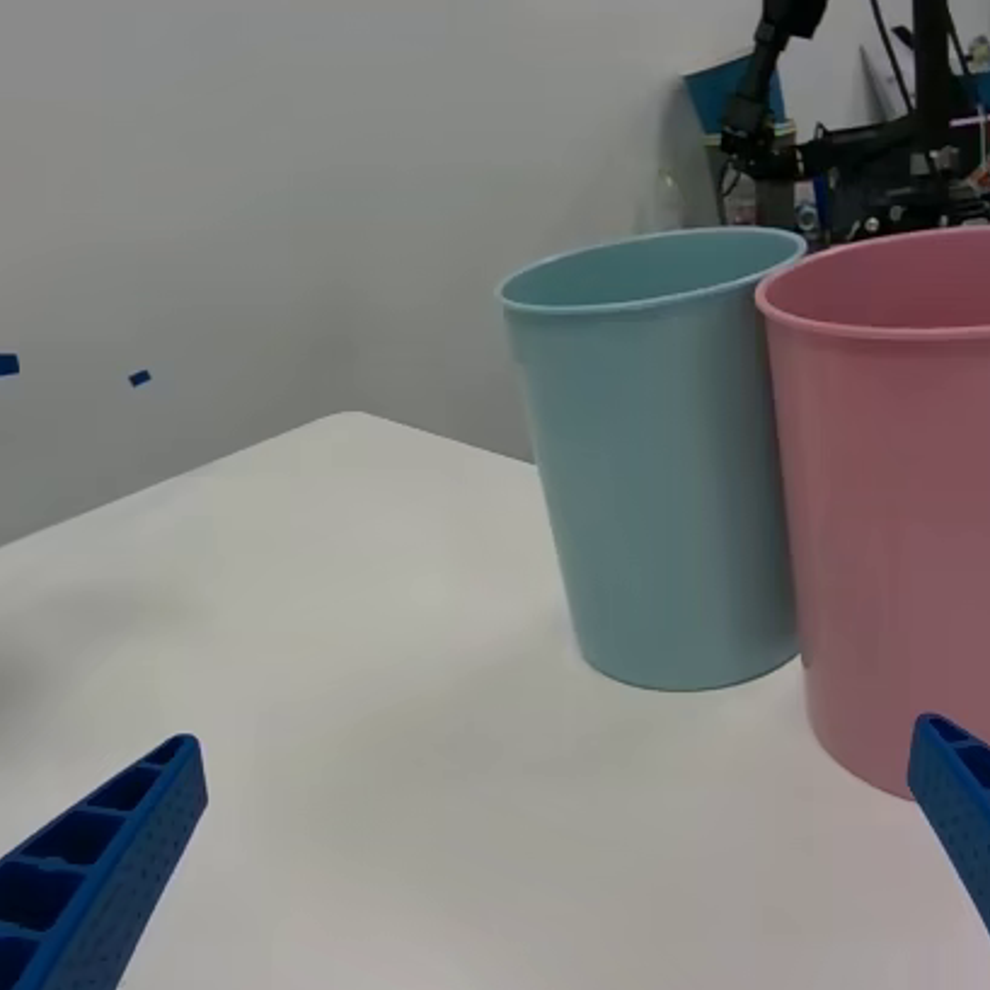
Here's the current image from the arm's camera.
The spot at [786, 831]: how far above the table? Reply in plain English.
Relative to the table, the height of the spot at [786, 831] is 0.0 cm.
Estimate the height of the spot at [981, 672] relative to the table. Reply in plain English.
The spot at [981, 672] is 7.4 cm above the table.
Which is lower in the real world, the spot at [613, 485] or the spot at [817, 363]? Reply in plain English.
The one that's lower is the spot at [613, 485].
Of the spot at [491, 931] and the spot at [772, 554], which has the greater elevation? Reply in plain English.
Of the spot at [491, 931] and the spot at [772, 554], the spot at [772, 554] is higher.
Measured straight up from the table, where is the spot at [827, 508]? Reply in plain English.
The spot at [827, 508] is 13.9 cm above the table.
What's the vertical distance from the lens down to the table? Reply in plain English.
The camera is 32.6 cm above the table.
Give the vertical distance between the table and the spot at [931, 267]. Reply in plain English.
Relative to the table, the height of the spot at [931, 267] is 20.0 cm.
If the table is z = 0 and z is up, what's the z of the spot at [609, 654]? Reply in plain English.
Measured up from the table, the spot at [609, 654] is at 1.5 cm.
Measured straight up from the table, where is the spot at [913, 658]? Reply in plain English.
Relative to the table, the height of the spot at [913, 658] is 7.7 cm.
